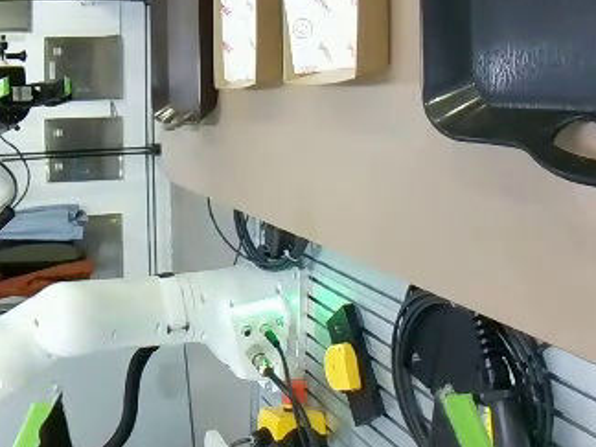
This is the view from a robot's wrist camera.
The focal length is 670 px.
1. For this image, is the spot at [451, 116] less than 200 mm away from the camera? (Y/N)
N
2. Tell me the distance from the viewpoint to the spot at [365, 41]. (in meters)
0.470 m
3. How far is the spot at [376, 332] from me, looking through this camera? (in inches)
31.6 in
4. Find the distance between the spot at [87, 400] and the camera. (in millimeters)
4298 mm
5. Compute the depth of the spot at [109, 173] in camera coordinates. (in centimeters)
437.1 cm
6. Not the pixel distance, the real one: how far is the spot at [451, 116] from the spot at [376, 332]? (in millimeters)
465 mm
